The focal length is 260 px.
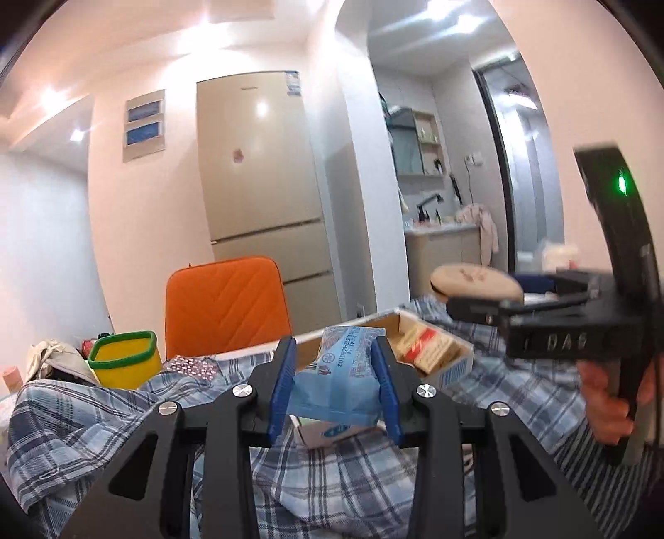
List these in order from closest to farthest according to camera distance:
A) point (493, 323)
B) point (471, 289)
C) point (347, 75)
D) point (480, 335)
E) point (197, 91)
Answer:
point (493, 323)
point (471, 289)
point (480, 335)
point (197, 91)
point (347, 75)

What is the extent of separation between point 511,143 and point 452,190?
1.543 meters

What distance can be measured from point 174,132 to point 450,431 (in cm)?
186.0

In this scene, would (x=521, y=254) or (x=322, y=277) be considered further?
(x=521, y=254)

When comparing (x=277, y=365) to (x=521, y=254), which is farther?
(x=521, y=254)

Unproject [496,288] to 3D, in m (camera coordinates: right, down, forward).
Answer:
(0.119, 0.009, 0.155)

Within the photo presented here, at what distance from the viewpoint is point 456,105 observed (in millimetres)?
1705

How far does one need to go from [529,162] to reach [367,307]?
296.9 cm

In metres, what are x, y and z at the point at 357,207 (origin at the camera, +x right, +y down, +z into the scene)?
(0.148, -0.382, 1.376)

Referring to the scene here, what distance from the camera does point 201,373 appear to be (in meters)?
0.377

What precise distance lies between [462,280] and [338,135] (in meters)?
1.466

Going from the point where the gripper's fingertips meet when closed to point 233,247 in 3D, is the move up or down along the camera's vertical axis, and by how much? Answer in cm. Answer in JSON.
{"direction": "up", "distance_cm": 16.1}

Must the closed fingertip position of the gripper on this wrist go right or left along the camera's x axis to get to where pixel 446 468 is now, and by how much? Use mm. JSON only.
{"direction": "right", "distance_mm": 28}

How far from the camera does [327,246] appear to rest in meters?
1.191

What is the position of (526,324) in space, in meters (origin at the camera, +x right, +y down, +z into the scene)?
(0.088, 0.021, 0.088)

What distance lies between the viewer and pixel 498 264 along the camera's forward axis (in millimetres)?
1810

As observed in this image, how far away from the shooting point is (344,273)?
69.03 inches

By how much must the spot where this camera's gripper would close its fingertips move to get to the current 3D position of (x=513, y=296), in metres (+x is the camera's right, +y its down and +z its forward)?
(0.129, -0.021, 0.016)

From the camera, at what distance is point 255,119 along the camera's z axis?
97.5 centimetres

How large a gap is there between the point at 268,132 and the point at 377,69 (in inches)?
58.61

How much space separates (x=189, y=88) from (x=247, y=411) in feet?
6.541

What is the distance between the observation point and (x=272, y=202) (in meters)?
1.068

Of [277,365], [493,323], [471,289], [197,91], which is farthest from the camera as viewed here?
[197,91]

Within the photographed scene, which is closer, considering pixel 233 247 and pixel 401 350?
pixel 401 350

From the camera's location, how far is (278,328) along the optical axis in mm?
544

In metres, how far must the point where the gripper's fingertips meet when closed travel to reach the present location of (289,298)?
1.047

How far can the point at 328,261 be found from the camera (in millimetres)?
1204
